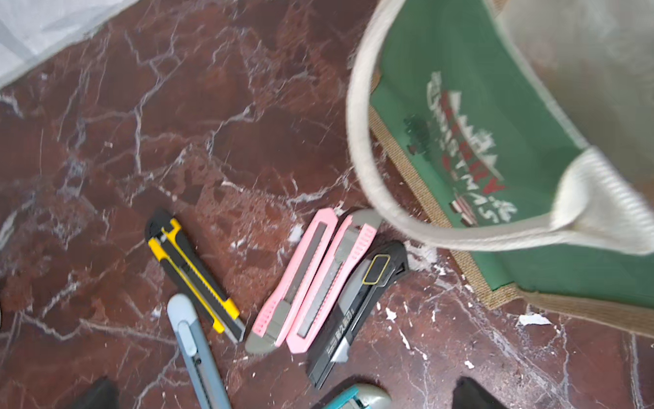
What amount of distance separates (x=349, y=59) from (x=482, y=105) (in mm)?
251

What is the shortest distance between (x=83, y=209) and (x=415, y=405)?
41.6 cm

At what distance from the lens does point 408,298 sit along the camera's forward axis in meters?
0.345

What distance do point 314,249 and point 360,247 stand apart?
1.86 inches

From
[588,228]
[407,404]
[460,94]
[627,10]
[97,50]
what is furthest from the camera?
[97,50]

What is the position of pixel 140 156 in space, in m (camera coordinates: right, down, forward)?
(-0.227, -0.055, 0.377)

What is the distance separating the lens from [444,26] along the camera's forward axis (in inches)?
7.32

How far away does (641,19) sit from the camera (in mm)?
248

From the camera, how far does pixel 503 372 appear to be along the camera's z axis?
331mm

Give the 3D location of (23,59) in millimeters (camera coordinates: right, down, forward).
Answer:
(-417, -186, 406)

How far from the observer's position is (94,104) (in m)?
0.391

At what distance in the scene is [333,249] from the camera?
34.5 cm

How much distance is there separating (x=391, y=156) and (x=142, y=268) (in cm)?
30.2

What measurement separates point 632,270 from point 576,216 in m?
0.042

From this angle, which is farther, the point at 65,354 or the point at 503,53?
the point at 65,354

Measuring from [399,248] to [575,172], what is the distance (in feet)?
0.680

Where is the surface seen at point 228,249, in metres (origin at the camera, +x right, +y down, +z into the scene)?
(-0.111, 0.047, 0.355)

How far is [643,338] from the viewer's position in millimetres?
338

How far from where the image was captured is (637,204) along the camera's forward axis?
5.05 inches

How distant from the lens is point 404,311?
0.342m

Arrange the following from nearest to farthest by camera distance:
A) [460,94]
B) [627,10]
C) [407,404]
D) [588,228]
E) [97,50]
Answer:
[588,228], [460,94], [627,10], [407,404], [97,50]

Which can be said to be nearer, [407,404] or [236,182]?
[407,404]

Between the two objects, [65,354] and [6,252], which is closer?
[65,354]
